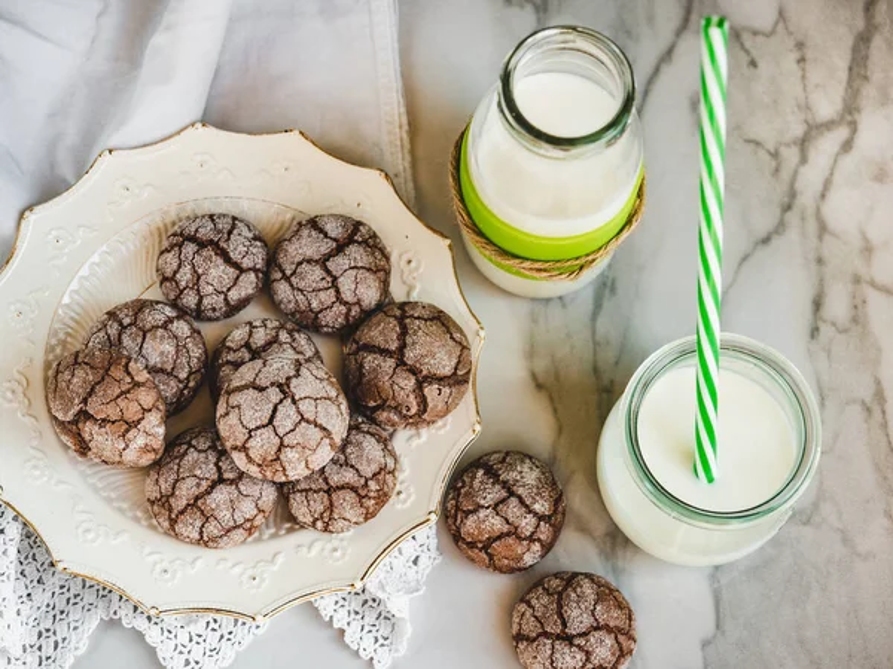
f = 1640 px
Depth to the jar rim located at <771, 372>, please.

The jar rim located at <771, 372> sits about 58.9cm away.

From where this photo was taken, how far away is the chocolate crinkle cookie located at <282, 418>?

That's 57.4cm.

I'd like the distance from the camera to the green striped straw.

Looks like 52.9cm.

Estimate the camera's range to the glass jar of milk located at <552, 155>.

Its depth is about 55.0cm.

Need depth of the twine wrapped around bottle located at <527, 263> from the camera.

60.1cm.

Looking at this photo, what's the depth of the spot at <667, 486>?

58.6cm, roughly.

What's the distance from my viewpoint to the spot at <378, 95>?

Roughly 65.9cm from the viewpoint.

Quick one: depth of the spot at <838, 544>?

Maybe 64.3cm.

